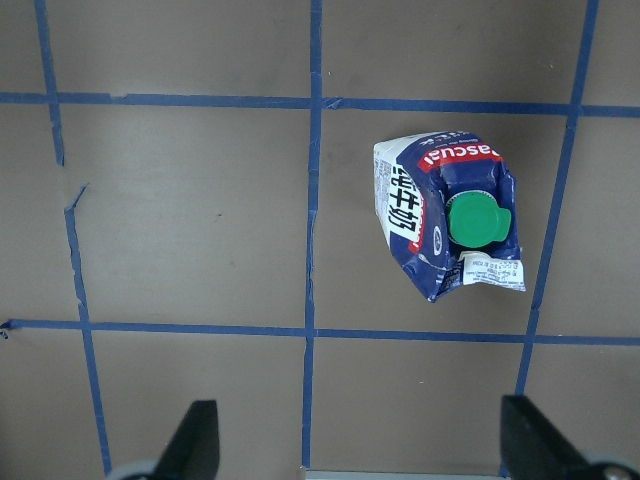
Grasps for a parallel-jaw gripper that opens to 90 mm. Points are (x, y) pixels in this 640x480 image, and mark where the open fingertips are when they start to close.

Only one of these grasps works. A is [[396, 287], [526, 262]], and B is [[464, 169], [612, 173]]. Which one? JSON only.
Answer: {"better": "A", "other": "finger_hits_object"}

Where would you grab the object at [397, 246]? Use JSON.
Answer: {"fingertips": [[395, 271], [525, 251]]}

